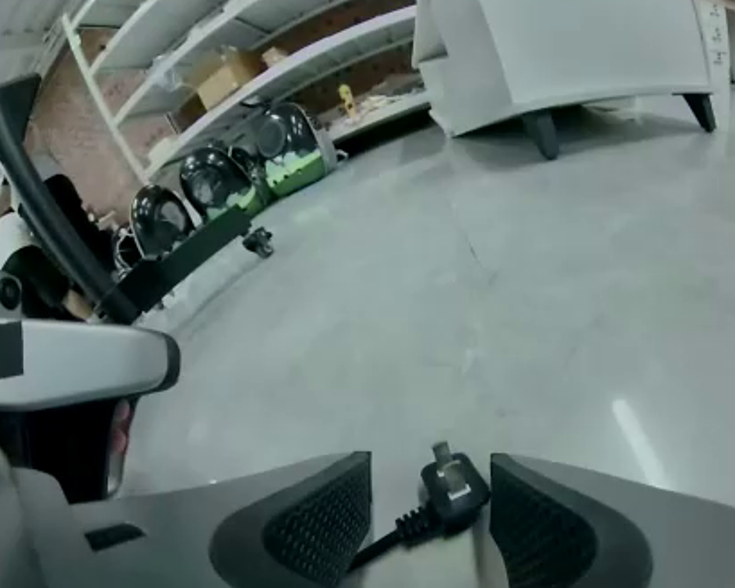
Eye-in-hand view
pixel of the glossy grey floor: (619, 290)
point (399, 481) depth from viewpoint: 12 centimeters
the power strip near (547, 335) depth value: Can't see any power strip
